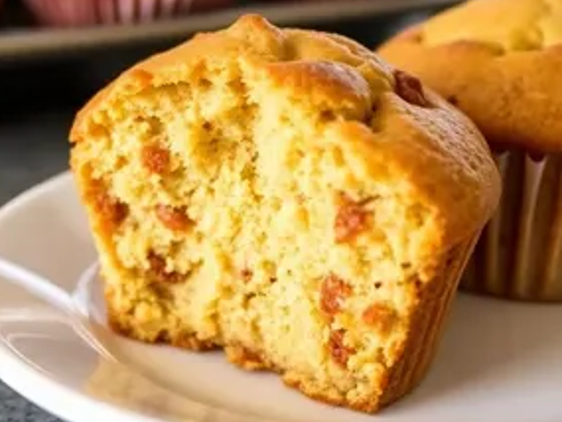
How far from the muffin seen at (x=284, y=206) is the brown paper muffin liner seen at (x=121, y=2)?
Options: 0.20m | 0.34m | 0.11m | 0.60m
0.20m
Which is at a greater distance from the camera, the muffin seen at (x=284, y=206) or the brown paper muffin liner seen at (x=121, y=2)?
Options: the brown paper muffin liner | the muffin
the brown paper muffin liner
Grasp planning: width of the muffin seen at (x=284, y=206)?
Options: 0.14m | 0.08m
0.08m
